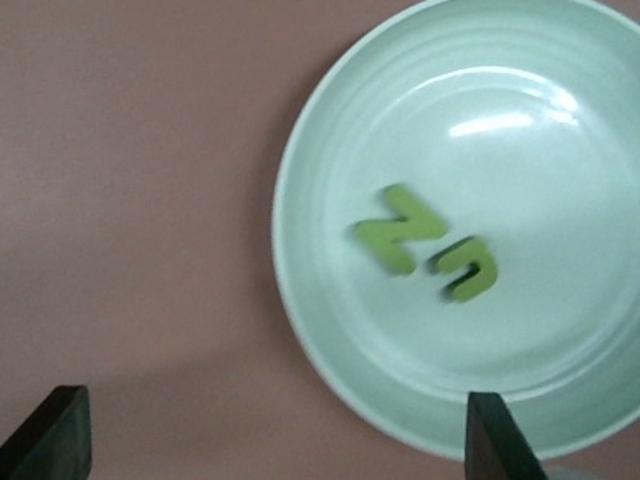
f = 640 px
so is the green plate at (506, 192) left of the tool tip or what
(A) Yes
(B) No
B
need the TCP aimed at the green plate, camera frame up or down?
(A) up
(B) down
A
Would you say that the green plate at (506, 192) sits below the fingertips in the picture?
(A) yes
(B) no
B
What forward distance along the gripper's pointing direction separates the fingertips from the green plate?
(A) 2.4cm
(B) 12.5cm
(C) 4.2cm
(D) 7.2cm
B
